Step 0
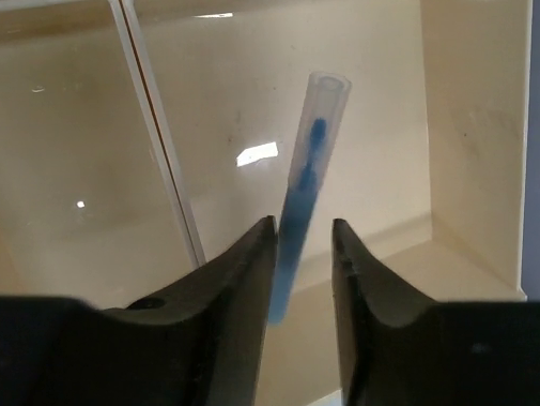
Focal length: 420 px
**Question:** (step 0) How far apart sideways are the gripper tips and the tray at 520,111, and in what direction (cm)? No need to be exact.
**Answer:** 10 cm right

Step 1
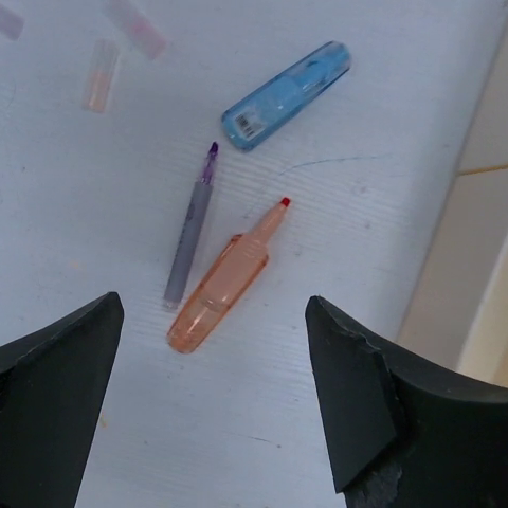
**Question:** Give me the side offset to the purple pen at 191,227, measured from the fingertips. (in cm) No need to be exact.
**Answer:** 2 cm left

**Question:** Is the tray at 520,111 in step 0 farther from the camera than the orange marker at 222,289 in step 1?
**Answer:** Nope

